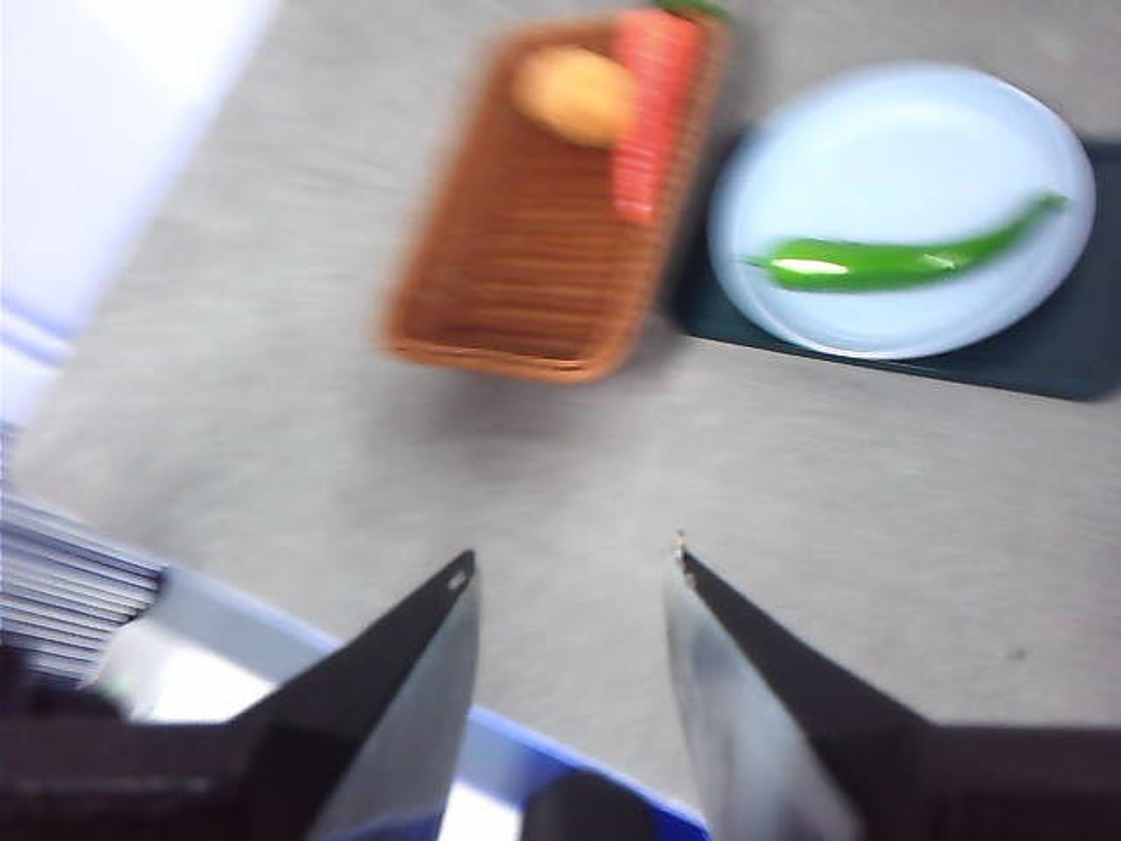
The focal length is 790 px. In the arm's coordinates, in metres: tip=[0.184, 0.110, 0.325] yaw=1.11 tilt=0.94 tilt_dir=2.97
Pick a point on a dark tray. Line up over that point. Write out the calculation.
Dark tray: pixel (1060, 351)
Where the gripper would land: (802, 770)
Offset right in the picture ≈ 0.161 m
Offset up in the picture ≈ 0.195 m
Picture right, in the arm's axes = (cos(yaw), sin(yaw)) = (cos(1.11), sin(1.11)) = (0.445, 0.896)
Picture up, in the arm's axes = (-sin(yaw), cos(yaw)) = (-0.896, 0.445)
Move = offset right × picture right + offset up × picture up = 0.161 × (0.445, 0.896) + 0.195 × (-0.896, 0.445) = (-0.103, 0.231) m
Goal = tip + move = (0.184, 0.110) + (-0.103, 0.231) = (0.081, 0.341) m
Length of the move = √((-0.103)² + 0.231²) = 0.253 m
Lined up already (within 0.02 m)? 0.253 ≥ 0.02, so no
